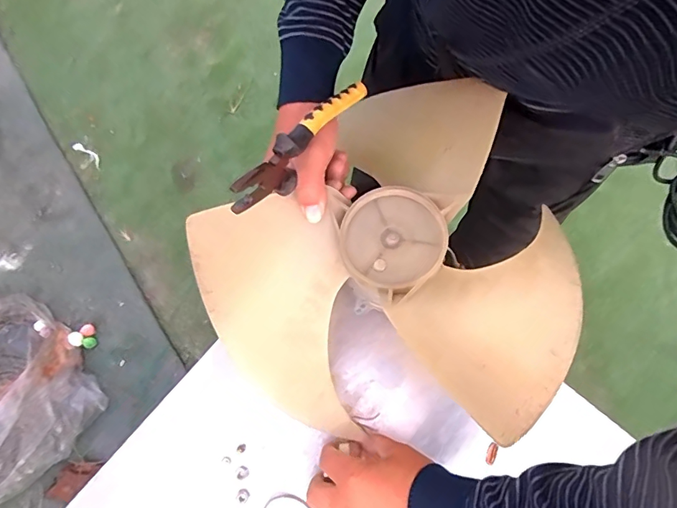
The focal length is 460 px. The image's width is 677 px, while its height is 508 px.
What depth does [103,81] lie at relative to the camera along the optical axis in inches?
60.66

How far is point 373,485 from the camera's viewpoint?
403 mm

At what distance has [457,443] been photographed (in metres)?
0.508

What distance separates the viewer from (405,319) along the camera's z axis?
15.31 inches

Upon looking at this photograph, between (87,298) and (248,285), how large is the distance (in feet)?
3.758

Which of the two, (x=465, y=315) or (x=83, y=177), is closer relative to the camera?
(x=465, y=315)

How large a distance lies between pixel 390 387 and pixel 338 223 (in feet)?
0.699

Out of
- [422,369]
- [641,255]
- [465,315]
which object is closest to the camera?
[465,315]

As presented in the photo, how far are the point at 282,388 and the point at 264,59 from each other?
1450 mm

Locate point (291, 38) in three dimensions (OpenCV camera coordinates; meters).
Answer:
(-0.044, -0.202, 0.428)

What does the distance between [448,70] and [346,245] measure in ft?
0.774

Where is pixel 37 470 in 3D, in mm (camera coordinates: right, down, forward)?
(-802, 577, 1199)

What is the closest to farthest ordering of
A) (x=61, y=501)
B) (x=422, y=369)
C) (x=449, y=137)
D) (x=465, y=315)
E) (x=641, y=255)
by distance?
(x=465, y=315) < (x=449, y=137) < (x=422, y=369) < (x=61, y=501) < (x=641, y=255)

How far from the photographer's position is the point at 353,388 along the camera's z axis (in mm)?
527

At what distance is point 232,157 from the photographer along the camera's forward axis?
157.3 centimetres

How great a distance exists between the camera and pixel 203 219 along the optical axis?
0.436m

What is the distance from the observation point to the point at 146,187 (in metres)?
1.498

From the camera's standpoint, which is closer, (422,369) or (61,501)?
(422,369)

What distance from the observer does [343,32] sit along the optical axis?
1.440 ft

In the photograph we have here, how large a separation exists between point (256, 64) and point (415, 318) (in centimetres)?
147.1

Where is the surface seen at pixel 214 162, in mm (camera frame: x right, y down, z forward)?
(-419, -311, 1545)

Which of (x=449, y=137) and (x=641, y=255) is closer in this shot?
(x=449, y=137)

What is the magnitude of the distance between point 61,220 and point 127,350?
1.666 ft
